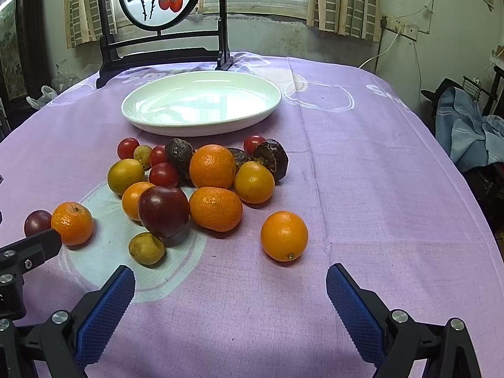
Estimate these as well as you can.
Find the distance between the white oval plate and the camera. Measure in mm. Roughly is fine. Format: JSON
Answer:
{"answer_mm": 385}
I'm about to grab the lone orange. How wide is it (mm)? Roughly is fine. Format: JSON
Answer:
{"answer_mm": 36}
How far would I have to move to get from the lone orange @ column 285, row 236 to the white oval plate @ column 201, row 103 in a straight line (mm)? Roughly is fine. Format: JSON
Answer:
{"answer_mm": 304}
